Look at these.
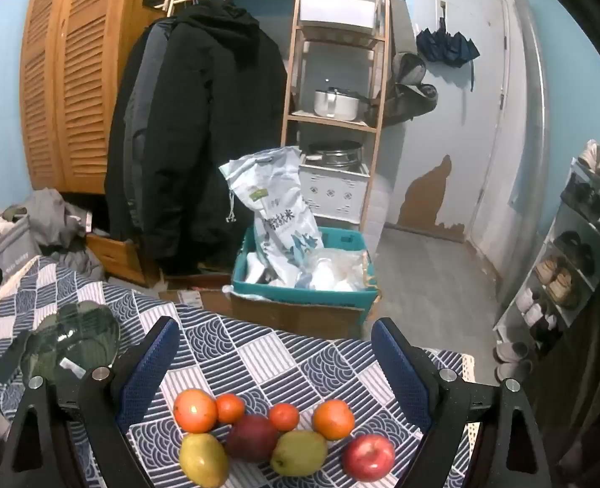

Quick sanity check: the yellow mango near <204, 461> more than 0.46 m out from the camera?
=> No.
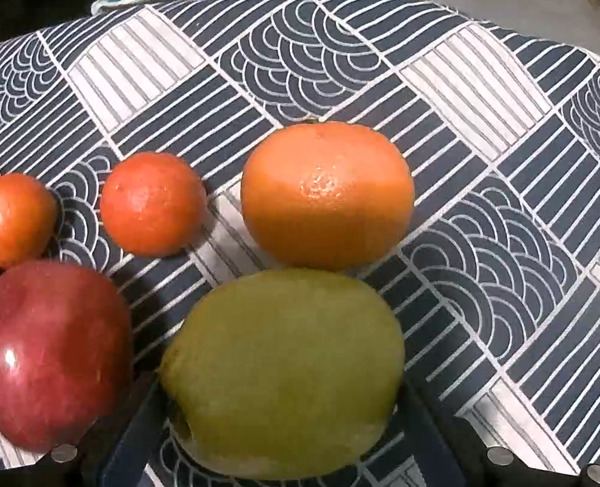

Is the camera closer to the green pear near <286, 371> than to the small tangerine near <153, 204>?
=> Yes.
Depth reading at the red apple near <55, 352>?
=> Around 0.097 m.
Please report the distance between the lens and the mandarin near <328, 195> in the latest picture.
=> Around 0.115 m.
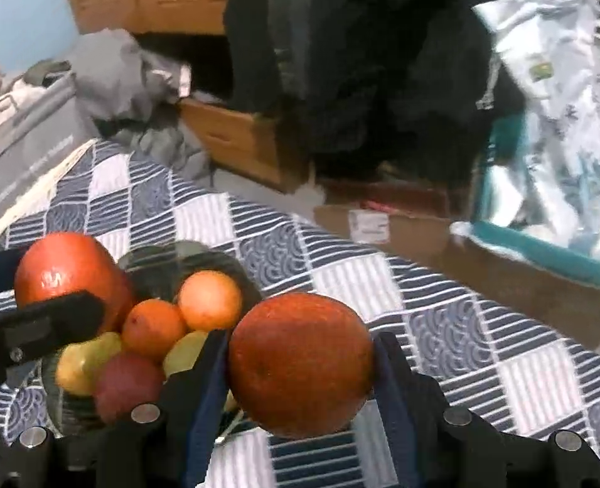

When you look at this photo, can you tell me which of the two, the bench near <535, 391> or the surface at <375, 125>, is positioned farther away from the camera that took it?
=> The surface at <375, 125>.
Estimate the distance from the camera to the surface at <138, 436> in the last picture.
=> Around 0.068 m.
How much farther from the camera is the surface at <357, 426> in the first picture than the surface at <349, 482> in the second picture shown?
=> 0.195 m.
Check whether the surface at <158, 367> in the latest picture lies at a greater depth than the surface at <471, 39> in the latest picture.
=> No.
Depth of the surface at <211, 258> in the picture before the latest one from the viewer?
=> Around 0.164 m.
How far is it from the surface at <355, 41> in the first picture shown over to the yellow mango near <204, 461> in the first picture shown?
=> Around 1.132 m.
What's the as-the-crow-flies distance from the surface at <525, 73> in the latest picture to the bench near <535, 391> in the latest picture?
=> Around 0.355 m.
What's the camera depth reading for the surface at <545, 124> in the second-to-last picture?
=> Around 0.179 m.
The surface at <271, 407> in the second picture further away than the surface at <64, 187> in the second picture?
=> No.
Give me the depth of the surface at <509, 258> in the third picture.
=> Around 0.451 m.
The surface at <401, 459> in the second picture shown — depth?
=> Around 0.128 m.
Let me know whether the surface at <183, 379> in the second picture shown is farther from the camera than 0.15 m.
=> No.
